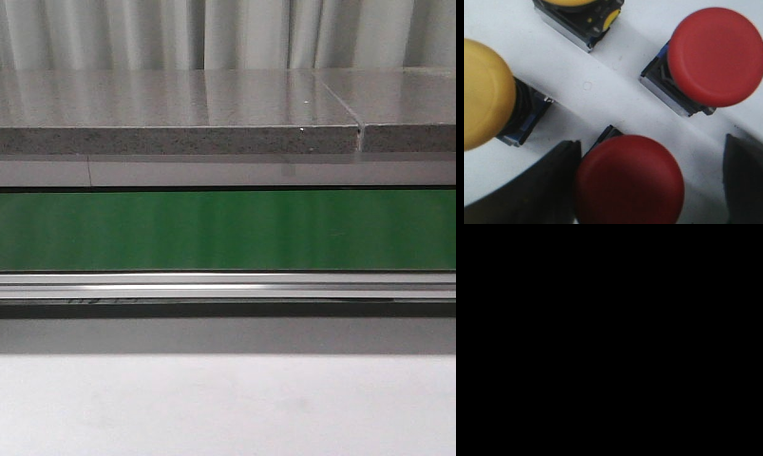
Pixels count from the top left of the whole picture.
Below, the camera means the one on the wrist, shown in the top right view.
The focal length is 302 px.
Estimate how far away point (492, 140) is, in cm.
16.7
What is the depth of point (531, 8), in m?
0.18
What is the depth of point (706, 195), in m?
0.18
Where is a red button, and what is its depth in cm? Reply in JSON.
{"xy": [628, 188], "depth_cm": 10.2}
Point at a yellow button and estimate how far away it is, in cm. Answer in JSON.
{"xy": [475, 100], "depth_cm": 9.8}
